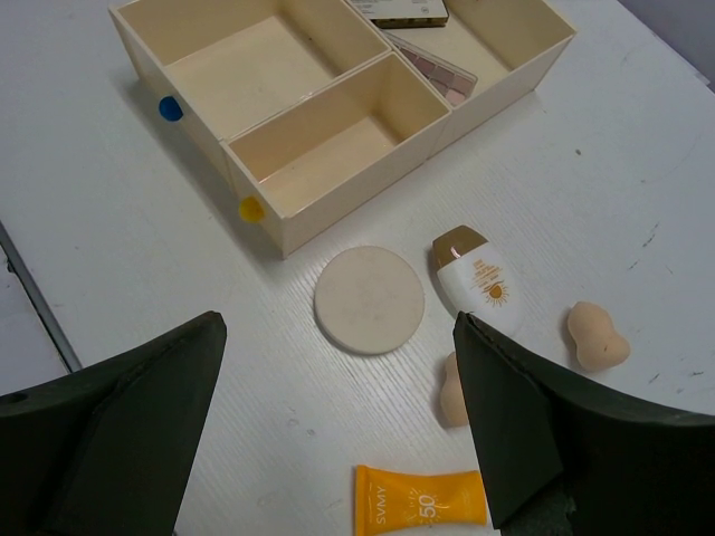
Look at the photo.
> The brown cap at pixel (463, 239) length? Reply in plain English.
That's around 4.2 centimetres.
> In this picture, how far from the camera is the orange tube at pixel (393, 501)? Reply in plain English.
Maybe 29.1 centimetres.
> I'm trying to tell which is farther from the camera, the multicoloured palette at pixel (455, 84) or the brown cap at pixel (463, 239). Reply in plain English.
The multicoloured palette is the more distant one.
> Can you measure the brown cap at pixel (463, 239) to the orange tube at pixel (393, 501)? Reply in plain English.
Best guess: 20.7 centimetres.
